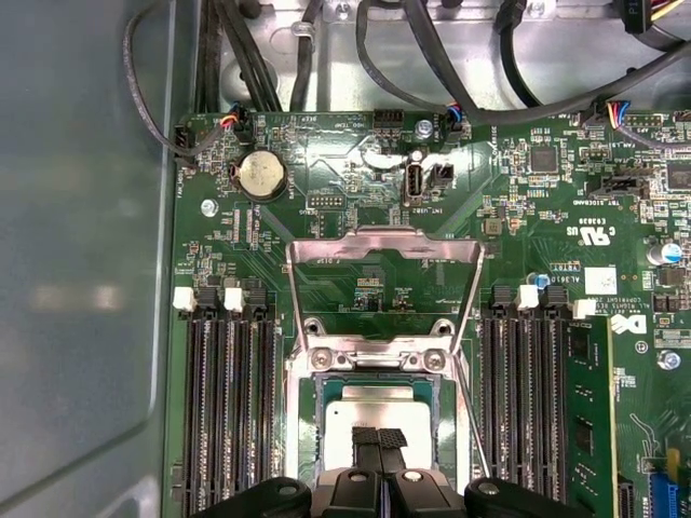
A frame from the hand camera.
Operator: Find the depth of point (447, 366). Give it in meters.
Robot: 0.175 meters.
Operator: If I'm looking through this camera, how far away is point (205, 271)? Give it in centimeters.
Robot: 18.7 centimeters.
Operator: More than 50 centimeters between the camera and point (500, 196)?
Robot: No.
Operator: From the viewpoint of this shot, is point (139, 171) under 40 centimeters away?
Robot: Yes.
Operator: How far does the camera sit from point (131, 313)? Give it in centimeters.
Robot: 16.2 centimeters.
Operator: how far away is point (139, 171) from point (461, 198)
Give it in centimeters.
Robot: 13.3 centimeters.
